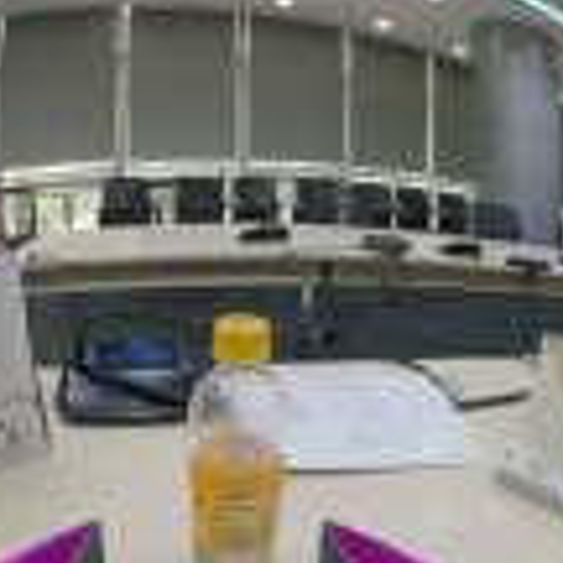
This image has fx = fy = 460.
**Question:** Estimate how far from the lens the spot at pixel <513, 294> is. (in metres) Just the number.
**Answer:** 1.95

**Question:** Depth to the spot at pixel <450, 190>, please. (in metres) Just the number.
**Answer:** 6.45

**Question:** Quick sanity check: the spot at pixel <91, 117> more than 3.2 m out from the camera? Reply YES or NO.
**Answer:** YES

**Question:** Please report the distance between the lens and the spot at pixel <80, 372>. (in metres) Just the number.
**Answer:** 0.54

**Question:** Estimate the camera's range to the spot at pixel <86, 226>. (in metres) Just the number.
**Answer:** 4.69

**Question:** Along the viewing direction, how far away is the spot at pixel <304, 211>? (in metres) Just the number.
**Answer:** 4.98

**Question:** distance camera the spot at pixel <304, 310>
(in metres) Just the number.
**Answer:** 1.95

